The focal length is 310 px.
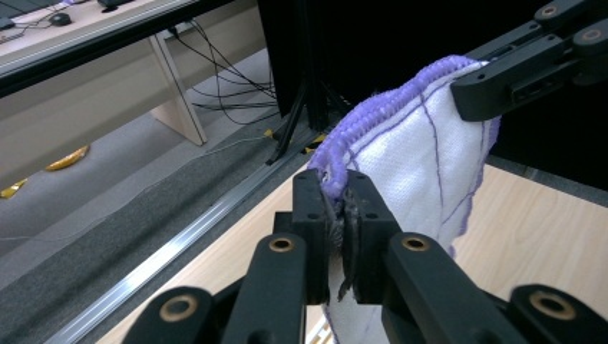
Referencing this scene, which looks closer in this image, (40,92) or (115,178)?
(40,92)

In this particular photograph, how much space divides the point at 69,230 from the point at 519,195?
1712 mm

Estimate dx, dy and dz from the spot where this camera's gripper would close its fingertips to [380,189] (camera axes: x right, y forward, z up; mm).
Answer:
(21, 12, 0)

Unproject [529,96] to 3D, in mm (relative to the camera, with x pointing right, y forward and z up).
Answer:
(93, 127, 31)

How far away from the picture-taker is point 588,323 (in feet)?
0.155

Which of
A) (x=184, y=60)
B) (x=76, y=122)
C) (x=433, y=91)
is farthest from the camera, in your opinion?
(x=184, y=60)

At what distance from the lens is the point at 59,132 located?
4.080 feet

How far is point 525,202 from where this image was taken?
18.20 inches

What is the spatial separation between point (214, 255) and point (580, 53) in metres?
0.462

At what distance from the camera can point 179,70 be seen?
4.913 feet

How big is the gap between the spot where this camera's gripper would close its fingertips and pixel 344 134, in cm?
2.3

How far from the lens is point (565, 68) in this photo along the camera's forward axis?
11.7 cm

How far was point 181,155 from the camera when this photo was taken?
5.656 feet

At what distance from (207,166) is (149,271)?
0.600 m

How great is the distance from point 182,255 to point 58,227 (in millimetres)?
695

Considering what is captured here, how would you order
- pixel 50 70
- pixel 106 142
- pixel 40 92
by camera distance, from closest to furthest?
1. pixel 50 70
2. pixel 40 92
3. pixel 106 142

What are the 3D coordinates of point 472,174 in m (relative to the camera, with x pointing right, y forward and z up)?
(0.083, 0.154, -0.001)

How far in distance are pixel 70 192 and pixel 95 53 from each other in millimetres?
955

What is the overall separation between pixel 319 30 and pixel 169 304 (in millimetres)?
1417

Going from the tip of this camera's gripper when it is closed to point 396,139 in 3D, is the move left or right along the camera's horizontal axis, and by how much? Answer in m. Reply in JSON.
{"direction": "right", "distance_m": 0.030}

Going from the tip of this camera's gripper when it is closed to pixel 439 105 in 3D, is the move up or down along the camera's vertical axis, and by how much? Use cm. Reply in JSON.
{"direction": "up", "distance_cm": 3.7}

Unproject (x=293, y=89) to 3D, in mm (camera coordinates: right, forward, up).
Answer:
(-53, 1540, 409)

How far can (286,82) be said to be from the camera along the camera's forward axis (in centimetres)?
149.4

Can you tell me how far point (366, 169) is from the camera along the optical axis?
0.119 meters

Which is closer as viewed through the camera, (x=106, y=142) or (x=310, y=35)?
(x=310, y=35)

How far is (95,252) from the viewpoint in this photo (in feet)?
4.281

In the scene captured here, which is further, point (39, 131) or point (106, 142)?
point (106, 142)
